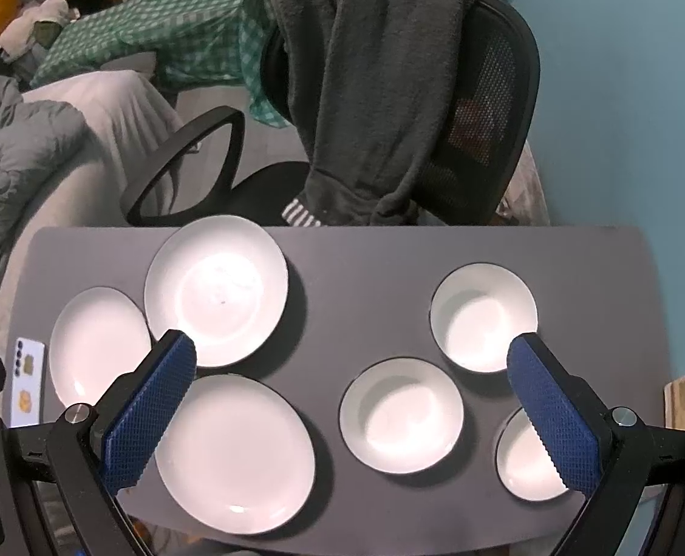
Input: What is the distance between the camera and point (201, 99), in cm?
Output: Its depth is about 137.6 centimeters.
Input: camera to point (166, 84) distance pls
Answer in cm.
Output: Its depth is about 135.0 centimeters.
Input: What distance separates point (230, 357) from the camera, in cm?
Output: Approximately 35.7 centimeters.
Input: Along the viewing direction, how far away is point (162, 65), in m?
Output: Roughly 1.254 meters from the viewpoint.
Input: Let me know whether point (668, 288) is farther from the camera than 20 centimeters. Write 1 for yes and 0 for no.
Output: 1
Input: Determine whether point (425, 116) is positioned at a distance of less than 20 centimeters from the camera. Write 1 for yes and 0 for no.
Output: 0
